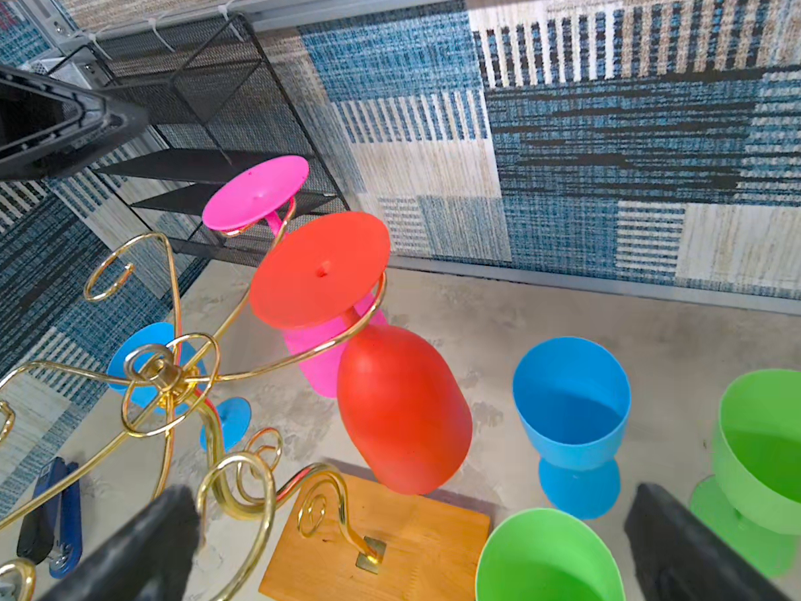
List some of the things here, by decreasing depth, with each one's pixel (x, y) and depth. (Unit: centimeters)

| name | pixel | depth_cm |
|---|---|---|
| blue plastic goblet | [234, 413] | 61.7 |
| blue plastic goblet | [572, 397] | 39.9 |

